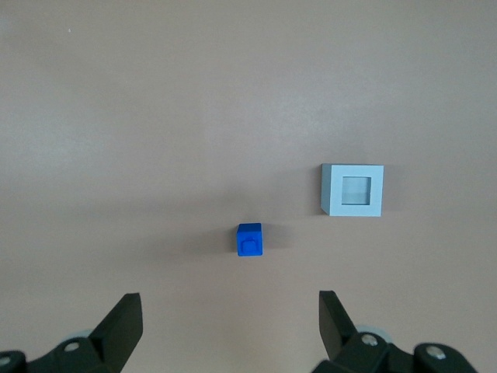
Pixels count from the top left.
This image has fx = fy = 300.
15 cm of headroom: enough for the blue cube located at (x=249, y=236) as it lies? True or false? True
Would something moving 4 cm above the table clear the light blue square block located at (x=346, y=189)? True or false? False
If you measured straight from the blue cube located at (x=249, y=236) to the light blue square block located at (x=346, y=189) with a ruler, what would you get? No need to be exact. Around 19 cm
